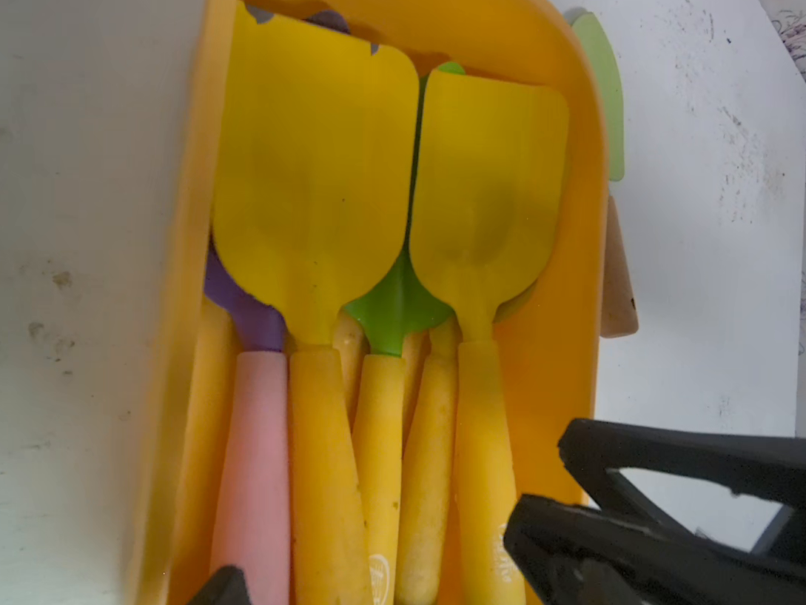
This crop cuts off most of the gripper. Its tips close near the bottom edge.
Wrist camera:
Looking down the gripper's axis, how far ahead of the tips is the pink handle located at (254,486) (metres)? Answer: Approx. 0.054 metres.
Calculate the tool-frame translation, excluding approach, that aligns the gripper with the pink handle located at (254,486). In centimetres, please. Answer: Left: 5.4 centimetres / down: 3.0 centimetres.
